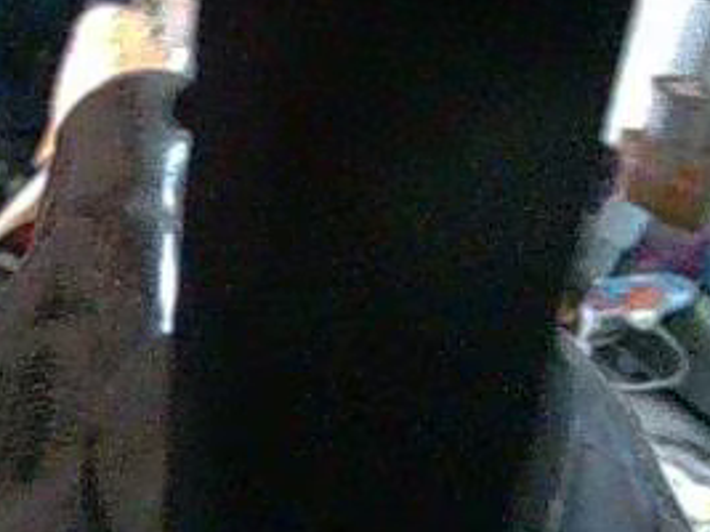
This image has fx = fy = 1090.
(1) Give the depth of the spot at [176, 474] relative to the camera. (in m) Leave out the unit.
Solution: 0.061
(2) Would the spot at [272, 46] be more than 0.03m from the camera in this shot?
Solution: yes
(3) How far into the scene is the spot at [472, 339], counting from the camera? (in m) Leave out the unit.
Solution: 0.056
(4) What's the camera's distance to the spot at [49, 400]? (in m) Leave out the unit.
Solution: 0.065
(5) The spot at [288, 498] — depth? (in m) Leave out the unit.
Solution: 0.059
